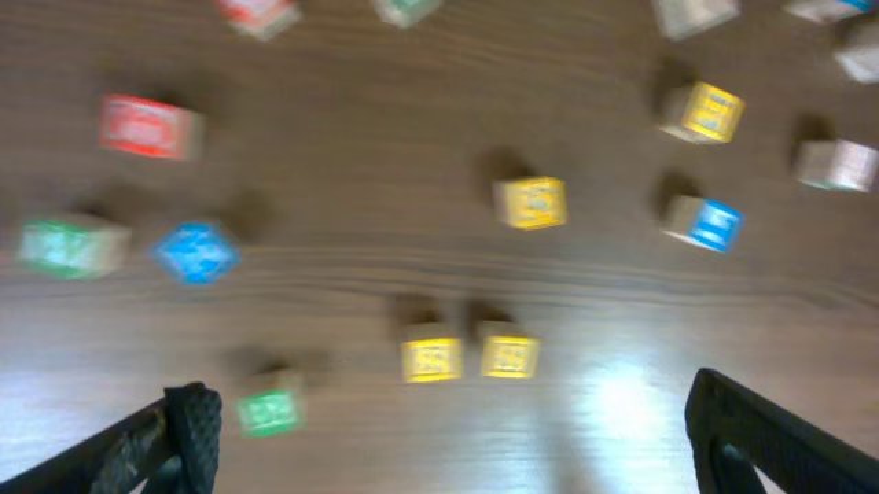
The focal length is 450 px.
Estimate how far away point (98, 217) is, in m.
0.283
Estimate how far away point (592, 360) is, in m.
0.361
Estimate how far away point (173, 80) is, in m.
0.275
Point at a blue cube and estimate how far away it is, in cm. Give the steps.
Pixel: (197, 253)
Edge pixels: (175, 231), (218, 277)
Apparent span = sqrt((218 - 175)**2 + (277 - 231)**2) = 63 px
Real span ~ 3.7 cm
Distance from the camera = focal length * real span / apparent span = 450 * 3.7 / 63 = 26.4 cm
